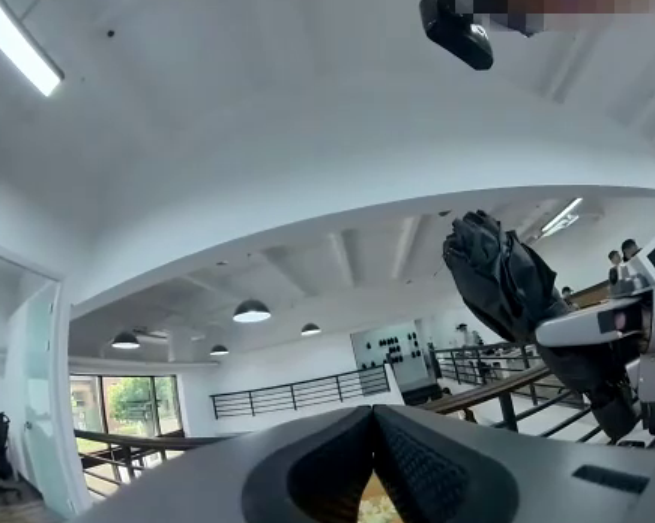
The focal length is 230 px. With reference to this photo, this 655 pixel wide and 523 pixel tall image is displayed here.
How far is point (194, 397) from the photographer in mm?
6032

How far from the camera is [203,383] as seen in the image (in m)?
6.621

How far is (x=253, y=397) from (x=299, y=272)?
4583 millimetres

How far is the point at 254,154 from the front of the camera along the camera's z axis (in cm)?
176.4

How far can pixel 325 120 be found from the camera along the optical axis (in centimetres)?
176.8

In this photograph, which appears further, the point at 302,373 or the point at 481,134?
the point at 302,373

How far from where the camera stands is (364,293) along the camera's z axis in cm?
714.4

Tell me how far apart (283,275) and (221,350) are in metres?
3.132

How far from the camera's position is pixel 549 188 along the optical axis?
50.51 inches

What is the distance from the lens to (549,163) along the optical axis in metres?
1.328

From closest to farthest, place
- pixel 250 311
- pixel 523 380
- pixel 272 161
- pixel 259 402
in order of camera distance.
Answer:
pixel 523 380
pixel 272 161
pixel 250 311
pixel 259 402

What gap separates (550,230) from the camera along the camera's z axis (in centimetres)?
362.7

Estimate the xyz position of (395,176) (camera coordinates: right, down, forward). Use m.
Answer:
(0.436, -0.574, 1.443)

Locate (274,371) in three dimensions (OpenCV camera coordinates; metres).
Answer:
(-1.799, 3.475, 6.721)

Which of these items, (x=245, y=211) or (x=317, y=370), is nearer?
(x=245, y=211)

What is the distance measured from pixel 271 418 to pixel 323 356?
2.676 meters

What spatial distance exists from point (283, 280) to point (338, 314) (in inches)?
90.10

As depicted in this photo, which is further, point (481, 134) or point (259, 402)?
point (259, 402)

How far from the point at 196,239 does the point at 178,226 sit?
275mm

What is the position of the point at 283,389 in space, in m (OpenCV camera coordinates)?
(-1.523, 4.026, 6.515)

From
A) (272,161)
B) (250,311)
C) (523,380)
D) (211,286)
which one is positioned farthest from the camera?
(211,286)

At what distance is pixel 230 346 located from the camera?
7.008 meters

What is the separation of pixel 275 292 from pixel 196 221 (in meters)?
4.751
